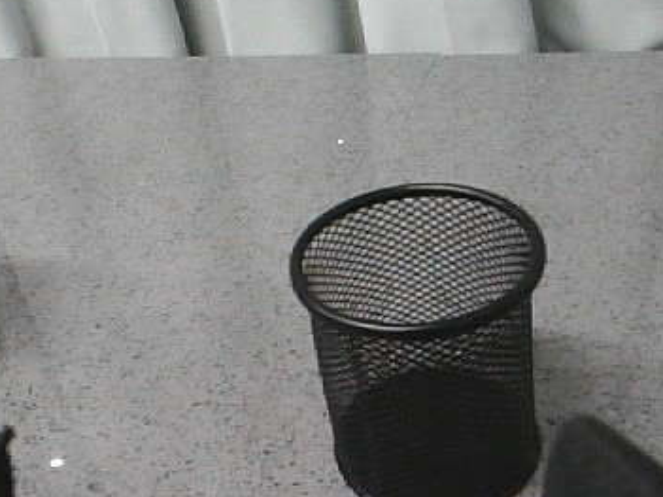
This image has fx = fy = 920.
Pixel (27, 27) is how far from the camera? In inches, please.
about 32.0 in
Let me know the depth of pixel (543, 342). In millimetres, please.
about 418 mm
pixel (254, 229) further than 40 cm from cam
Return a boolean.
true
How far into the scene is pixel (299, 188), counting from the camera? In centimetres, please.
about 55.9 cm
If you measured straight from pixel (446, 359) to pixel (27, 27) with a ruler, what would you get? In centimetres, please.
about 63.8 cm
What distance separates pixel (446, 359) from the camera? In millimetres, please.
about 305 mm
